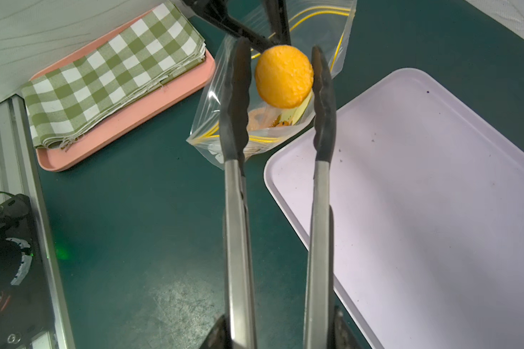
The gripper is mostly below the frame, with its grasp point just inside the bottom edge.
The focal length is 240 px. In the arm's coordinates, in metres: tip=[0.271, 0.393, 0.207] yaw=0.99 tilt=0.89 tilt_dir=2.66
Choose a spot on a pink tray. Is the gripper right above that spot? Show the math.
Pink tray: pixel (133, 115)
Where the gripper would land: (297, 317)
Gap right in the image ~ -0.259 m
Gap up in the image ~ 0.275 m
Image right, in the arm's axes = (cos(yaw), sin(yaw)) = (cos(0.99), sin(0.99)) = (0.549, 0.836)
Image up, in the arm's axes = (-sin(yaw), cos(yaw)) = (-0.836, 0.549)
Move = gap right * image right + gap up * image up = -0.259 * (0.549, 0.836) + 0.275 * (-0.836, 0.549) = (-0.372, -0.066) m
Target = tip + move = (0.271, 0.393) + (-0.372, -0.066) = (-0.101, 0.327) m
Length of the move = sqrt((-0.372)**2 + (-0.066)**2) = 0.378 m
Lined up (within 0.02 m)? 0.378 >= 0.02, so no
